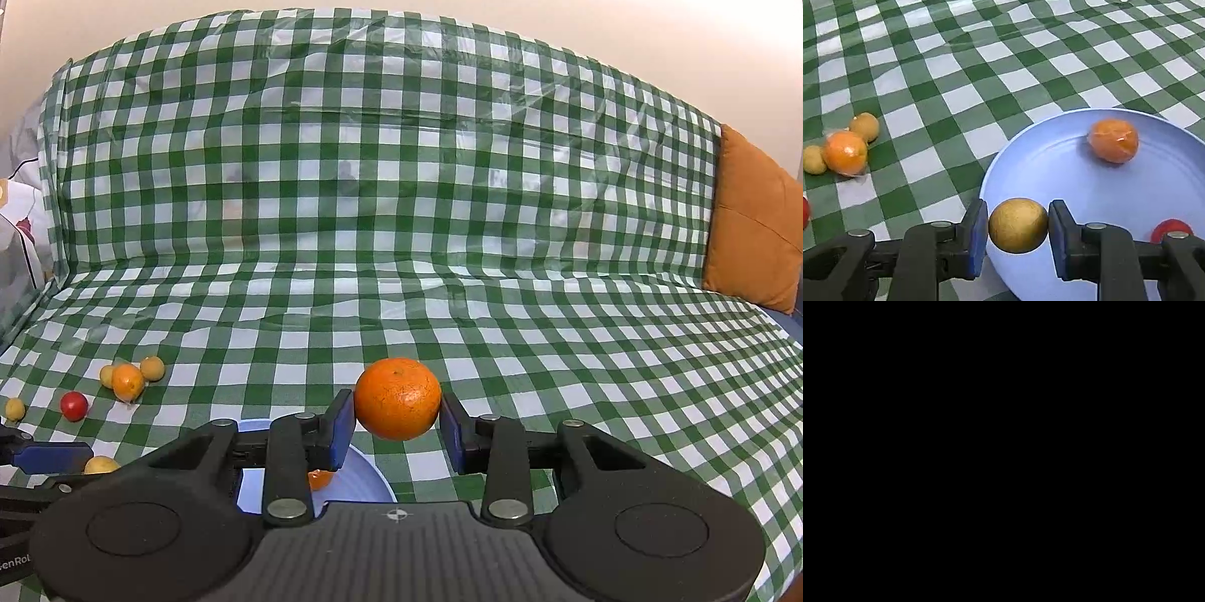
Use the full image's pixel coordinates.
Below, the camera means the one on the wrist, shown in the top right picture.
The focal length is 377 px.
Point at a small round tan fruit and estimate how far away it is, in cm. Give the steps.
Location: (1018, 226)
Opposite edges: (1017, 198), (1017, 254)
Span in the image = 254 - 198 = 56 px
Real span ≈ 2.2 cm
Depth = focal length * real span / span in the image = 377 * 2.2 / 56 = 14.8 cm
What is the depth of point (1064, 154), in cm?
31.1
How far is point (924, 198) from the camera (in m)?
0.286
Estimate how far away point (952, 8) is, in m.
0.487
